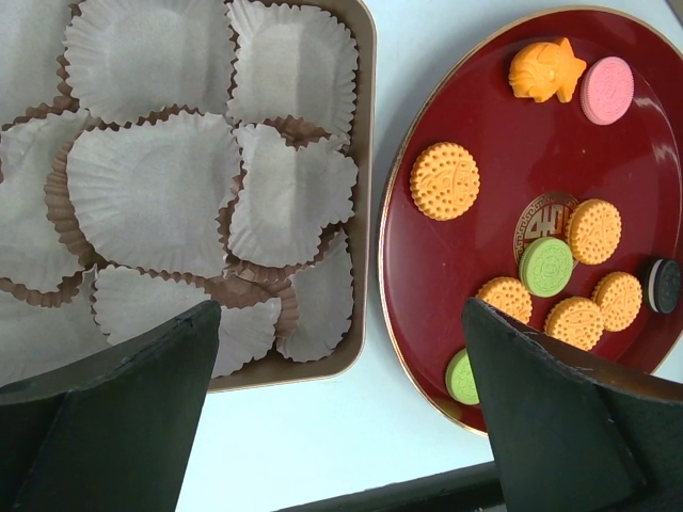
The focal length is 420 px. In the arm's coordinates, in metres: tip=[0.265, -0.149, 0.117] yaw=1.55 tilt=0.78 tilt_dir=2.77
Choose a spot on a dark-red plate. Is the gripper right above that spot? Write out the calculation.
Dark-red plate: pixel (454, 272)
Going straight down, the gripper lands at: (291, 267)
Error right in the image ~ 0.117 m
Error up in the image ~ -0.014 m
Image right, in the arm's axes = (cos(yaw), sin(yaw)) = (cos(1.55), sin(1.55)) = (0.021, 1.000)
Image up, in the arm's axes = (-sin(yaw), cos(yaw)) = (-1.000, 0.021)
Move = error right * image right + error up * image up = 0.117 * (0.021, 1.000) + (-0.014) * (-1.000, 0.021) = (0.016, 0.117) m
Target = tip + move = (0.265, -0.149) + (0.016, 0.117) = (0.281, -0.032) m
Length of the move = sqrt(0.016**2 + 0.117**2) = 0.118 m
Lined up (within 0.02 m)? 0.118 >= 0.02, so no
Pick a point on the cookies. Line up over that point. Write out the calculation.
Cookies: pixel (445, 181)
Going straight down, the gripper lands at: (291, 267)
Error right in the image ~ 0.100 m
Error up in the image ~ 0.047 m
Image right, in the arm's axes = (cos(yaw), sin(yaw)) = (cos(1.55), sin(1.55)) = (0.021, 1.000)
Image up, in the arm's axes = (-sin(yaw), cos(yaw)) = (-1.000, 0.021)
Move = error right * image right + error up * image up = 0.100 * (0.021, 1.000) + 0.047 * (-1.000, 0.021) = (-0.045, 0.101) m
Target = tip + move = (0.265, -0.149) + (-0.045, 0.101) = (0.220, -0.048) m
Length of the move = sqrt((-0.045)**2 + 0.101**2) = 0.111 m
Already lined up (within 0.02 m)? 0.111 >= 0.02, so no
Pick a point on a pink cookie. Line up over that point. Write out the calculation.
Pink cookie: pixel (607, 90)
Going straight down, the gripper lands at: (291, 267)
Error right in the image ~ 0.232 m
Error up in the image ~ 0.112 m
Image right, in the arm's axes = (cos(yaw), sin(yaw)) = (cos(1.55), sin(1.55)) = (0.021, 1.000)
Image up, in the arm's axes = (-sin(yaw), cos(yaw)) = (-1.000, 0.021)
Move = error right * image right + error up * image up = 0.232 * (0.021, 1.000) + 0.112 * (-1.000, 0.021) = (-0.107, 0.234) m
Target = tip + move = (0.265, -0.149) + (-0.107, 0.234) = (0.158, 0.085) m
Length of the move = sqrt((-0.107)**2 + 0.234**2) = 0.257 m
Already lined up (within 0.02 m)? 0.257 >= 0.02, so no
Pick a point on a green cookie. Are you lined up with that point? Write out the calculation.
Green cookie: pixel (546, 268)
Going straight down, the gripper lands at: (291, 267)
Error right in the image ~ 0.190 m
Error up in the image ~ -0.014 m
Image right, in the arm's axes = (cos(yaw), sin(yaw)) = (cos(1.55), sin(1.55)) = (0.021, 1.000)
Image up, in the arm's axes = (-sin(yaw), cos(yaw)) = (-1.000, 0.021)
Move = error right * image right + error up * image up = 0.190 * (0.021, 1.000) + (-0.014) * (-1.000, 0.021) = (0.018, 0.190) m
Target = tip + move = (0.265, -0.149) + (0.018, 0.190) = (0.283, 0.041) m
Length of the move = sqrt(0.018**2 + 0.190**2) = 0.191 m
Lined up (within 0.02 m)? 0.191 >= 0.02, so no
